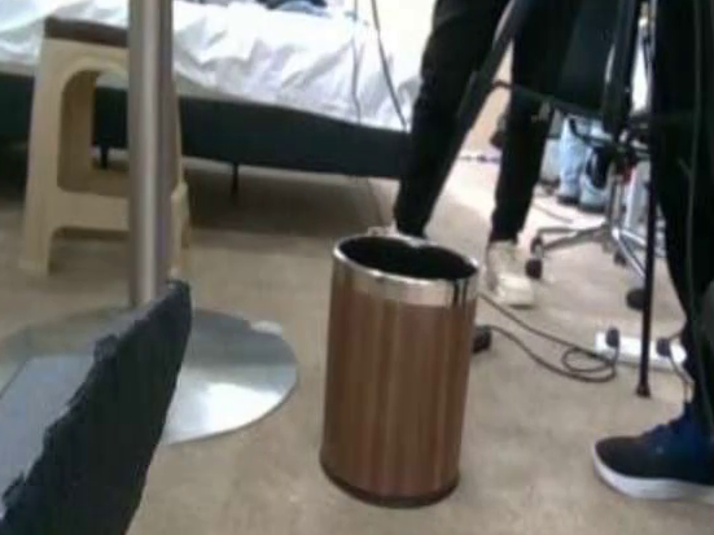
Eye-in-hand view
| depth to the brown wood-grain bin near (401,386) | 92.3 centimeters |
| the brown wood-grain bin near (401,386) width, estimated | 22.0 centimeters |
